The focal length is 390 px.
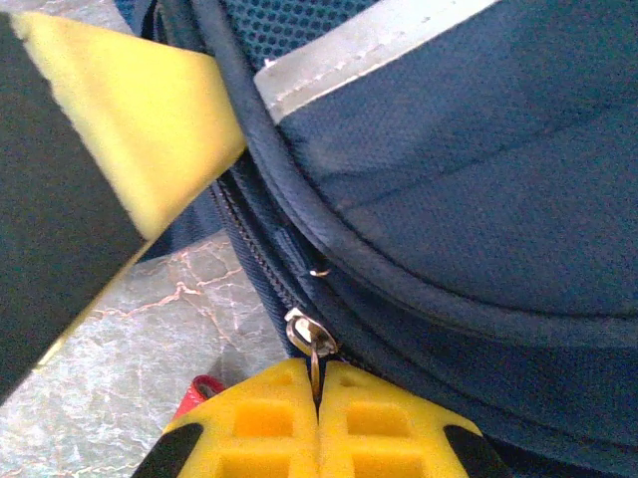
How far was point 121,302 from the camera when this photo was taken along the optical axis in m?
0.208

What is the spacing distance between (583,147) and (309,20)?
0.052 metres

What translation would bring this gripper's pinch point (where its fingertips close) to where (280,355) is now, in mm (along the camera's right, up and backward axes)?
(-19, -18, -81)

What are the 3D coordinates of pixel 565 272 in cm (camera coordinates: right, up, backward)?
(4.3, -0.6, -6.8)

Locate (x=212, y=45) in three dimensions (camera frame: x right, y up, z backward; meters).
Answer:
(-0.022, 0.038, -0.077)

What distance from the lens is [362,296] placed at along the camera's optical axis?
3.23 inches

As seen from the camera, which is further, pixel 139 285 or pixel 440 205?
pixel 139 285

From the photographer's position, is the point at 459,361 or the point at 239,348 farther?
the point at 239,348

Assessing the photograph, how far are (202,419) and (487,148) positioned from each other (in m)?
0.068

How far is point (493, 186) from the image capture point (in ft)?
0.227

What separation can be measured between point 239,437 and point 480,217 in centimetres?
5.6

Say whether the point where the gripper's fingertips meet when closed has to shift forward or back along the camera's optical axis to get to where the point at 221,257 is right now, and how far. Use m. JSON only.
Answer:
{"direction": "forward", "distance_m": 0.095}

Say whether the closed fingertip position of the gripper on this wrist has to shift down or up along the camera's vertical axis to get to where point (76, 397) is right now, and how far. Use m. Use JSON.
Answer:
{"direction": "down", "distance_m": 0.055}

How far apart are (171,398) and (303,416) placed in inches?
6.03

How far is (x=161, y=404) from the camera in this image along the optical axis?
0.637 feet

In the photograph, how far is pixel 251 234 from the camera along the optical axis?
0.091 metres

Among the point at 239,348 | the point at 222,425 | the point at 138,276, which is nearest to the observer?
the point at 222,425

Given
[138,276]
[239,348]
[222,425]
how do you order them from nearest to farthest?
[222,425] < [239,348] < [138,276]

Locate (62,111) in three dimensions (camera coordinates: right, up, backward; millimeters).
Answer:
(-38, 18, -56)

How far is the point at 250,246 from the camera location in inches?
3.71

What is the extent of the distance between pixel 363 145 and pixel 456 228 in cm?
2.3

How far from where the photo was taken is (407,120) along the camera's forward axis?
0.227 ft

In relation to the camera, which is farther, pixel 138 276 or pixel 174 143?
pixel 138 276

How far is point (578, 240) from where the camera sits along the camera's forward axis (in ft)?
0.220

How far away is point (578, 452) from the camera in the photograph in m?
0.070

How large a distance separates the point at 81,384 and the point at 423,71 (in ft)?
0.781

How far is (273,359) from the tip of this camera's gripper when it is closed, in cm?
8.7
